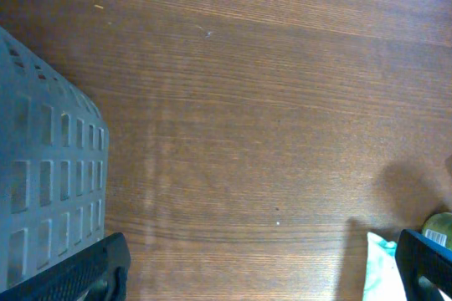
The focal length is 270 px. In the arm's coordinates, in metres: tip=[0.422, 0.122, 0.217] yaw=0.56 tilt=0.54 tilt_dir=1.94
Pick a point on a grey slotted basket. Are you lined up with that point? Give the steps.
Grey slotted basket: pixel (46, 167)
Going straight down, the gripper lands at: (240, 193)
Offset right in the picture ≈ -0.133 m
Offset up in the picture ≈ 0.027 m
Picture right, in the arm's axes = (cos(yaw), sin(yaw)) = (cos(0.56), sin(0.56)) = (0.847, 0.531)
Picture up, in the arm's axes = (-sin(yaw), cos(yaw)) = (-0.531, 0.847)
Move = offset right × picture right + offset up × picture up = -0.133 × (0.847, 0.531) + 0.027 × (-0.531, 0.847) = (-0.127, -0.048) m
Goal = tip + move = (0.422, 0.122) + (-0.127, -0.048) = (0.295, 0.074) m
Distance to move = √((-0.127)² + (-0.048)²) = 0.136 m
Lined up (within 0.02 m)? 0.136 ≥ 0.02, so no
